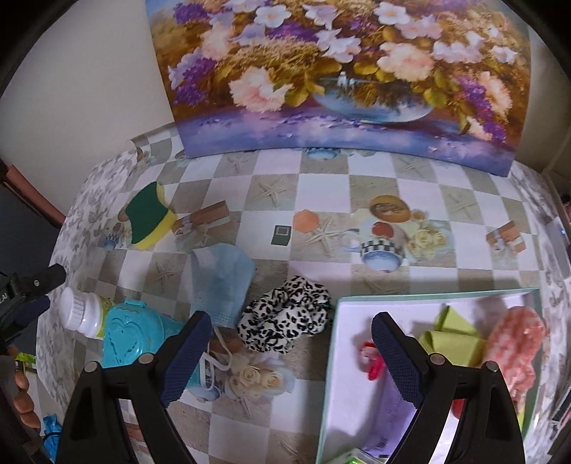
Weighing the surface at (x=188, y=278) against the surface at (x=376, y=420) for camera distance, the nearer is the surface at (x=376, y=420).
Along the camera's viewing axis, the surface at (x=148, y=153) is 37.6 cm out.
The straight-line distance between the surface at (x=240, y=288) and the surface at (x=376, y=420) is 19.3 cm.
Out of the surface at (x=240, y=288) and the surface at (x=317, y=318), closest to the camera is the surface at (x=317, y=318).
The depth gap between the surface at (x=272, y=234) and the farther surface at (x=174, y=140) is 10.3 cm.
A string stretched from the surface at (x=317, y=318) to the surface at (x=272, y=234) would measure 11.4 cm.
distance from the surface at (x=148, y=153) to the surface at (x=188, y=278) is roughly 33.9 cm
